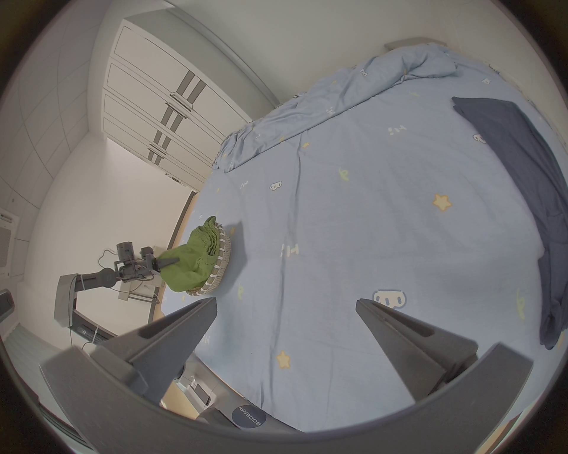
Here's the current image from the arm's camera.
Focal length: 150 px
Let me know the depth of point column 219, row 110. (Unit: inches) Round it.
40 in
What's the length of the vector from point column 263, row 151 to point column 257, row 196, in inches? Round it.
12 in
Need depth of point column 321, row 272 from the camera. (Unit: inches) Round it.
12 in
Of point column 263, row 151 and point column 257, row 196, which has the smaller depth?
point column 257, row 196
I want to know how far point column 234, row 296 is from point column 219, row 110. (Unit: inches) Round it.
54 in
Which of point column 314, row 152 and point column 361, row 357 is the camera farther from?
point column 314, row 152
